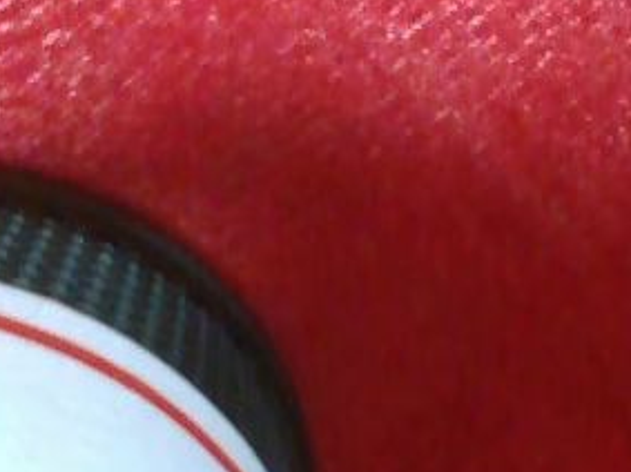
Relative to the camera, is point (489, 279) farther off than point (39, 317)? (yes/no) Yes.
Relative to the camera, is point (228, 459) farther off than point (433, 261)? (yes/no) No.
Give the depth of point (293, 50) relative to the camera. Tell me briefly. 15cm, roughly.
Along the viewing direction, how far away is point (444, 228)? Tell me briefly. The camera is 16cm from point (444, 228).
how far is it point (464, 14) to point (228, 459)
Tell me briefly. They're about 6cm apart.
Checking: how far is point (464, 14) from my camera right now? Tell me briefly. It's about 15cm away.
How long would a straight line from point (293, 50) to point (39, 317) be? Tell me briefly. Somewhere around 5cm.
